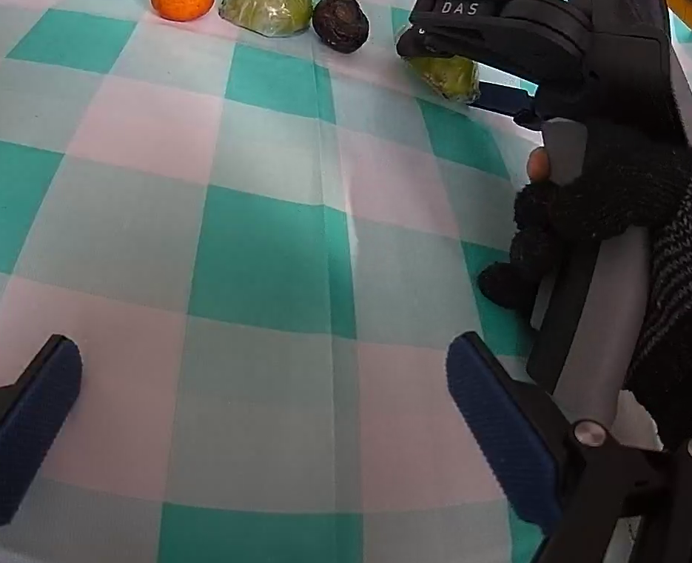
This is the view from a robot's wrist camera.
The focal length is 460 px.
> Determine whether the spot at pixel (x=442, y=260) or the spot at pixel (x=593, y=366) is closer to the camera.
The spot at pixel (x=593, y=366).
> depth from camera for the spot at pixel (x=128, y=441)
10.7 centimeters.
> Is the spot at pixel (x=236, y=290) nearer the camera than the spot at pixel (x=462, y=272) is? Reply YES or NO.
YES.
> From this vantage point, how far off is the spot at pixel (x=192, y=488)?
10.8 centimeters.
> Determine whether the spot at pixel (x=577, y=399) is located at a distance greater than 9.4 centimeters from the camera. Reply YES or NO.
YES.
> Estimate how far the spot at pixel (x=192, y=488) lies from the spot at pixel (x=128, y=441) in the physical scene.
2.1 centimeters.
